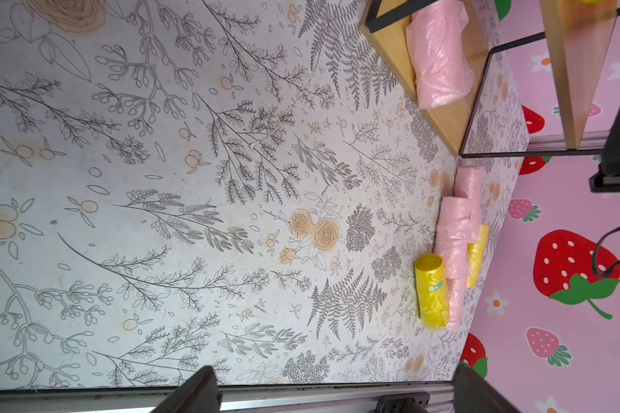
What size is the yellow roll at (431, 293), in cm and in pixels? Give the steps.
Real span ≈ 13.5 cm
Opposite edges: (427, 254), (436, 330)
Apparent span = √((436 - 427)² + (330 - 254)²) = 77 px
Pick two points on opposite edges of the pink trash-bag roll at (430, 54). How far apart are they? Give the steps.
Real span ≈ 6.3 cm
Opposite edges: (410, 56), (463, 51)
Apparent span = √((463 - 410)² + (56 - 51)²) = 53 px
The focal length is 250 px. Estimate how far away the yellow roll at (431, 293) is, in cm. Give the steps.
Distance = focal length × real span / apparent span = 250 × 13.5 / 77 = 43.8 cm
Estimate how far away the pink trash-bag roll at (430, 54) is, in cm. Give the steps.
Distance = focal length × real span / apparent span = 250 × 6.3 / 53 = 29.7 cm
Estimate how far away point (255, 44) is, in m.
0.223
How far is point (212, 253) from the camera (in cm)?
22.9
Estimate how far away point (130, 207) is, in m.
0.187
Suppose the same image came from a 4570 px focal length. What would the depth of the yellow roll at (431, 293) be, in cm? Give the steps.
Distance = focal length × real span / apparent span = 4570 × 13.5 / 77 = 801.2 cm
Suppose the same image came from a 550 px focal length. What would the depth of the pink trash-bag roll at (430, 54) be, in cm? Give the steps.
Distance = focal length × real span / apparent span = 550 × 6.3 / 53 = 65.4 cm
